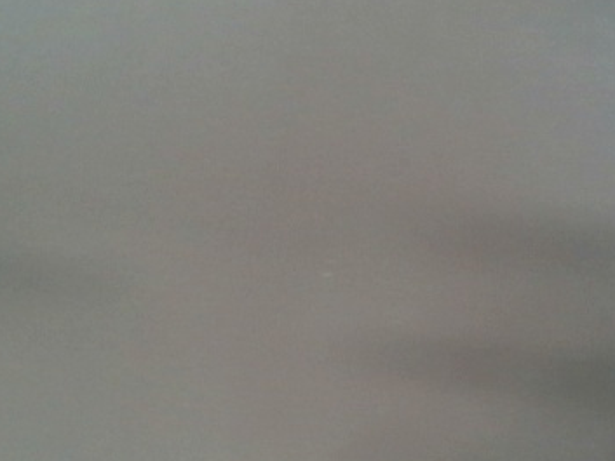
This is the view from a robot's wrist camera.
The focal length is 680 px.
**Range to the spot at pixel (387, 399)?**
Seen from the camera, the spot at pixel (387, 399) lies at a depth of 50.7 cm.

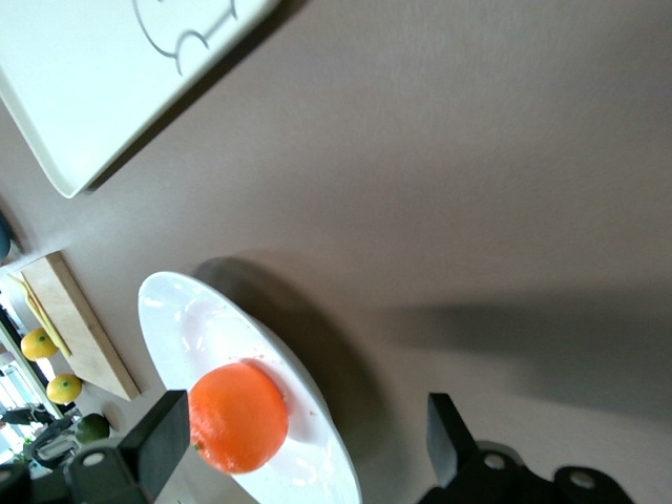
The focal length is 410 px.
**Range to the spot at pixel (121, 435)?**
Seen from the camera, the spot at pixel (121, 435) lies at a depth of 88.0 cm.

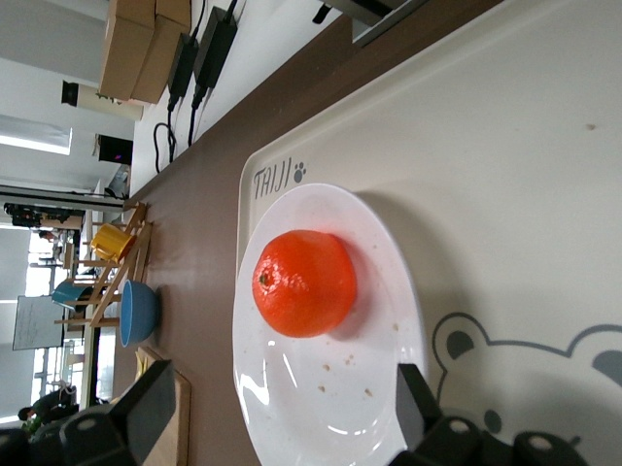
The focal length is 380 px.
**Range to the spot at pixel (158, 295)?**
Seen from the camera, the spot at pixel (158, 295) lies at a depth of 75.8 cm.

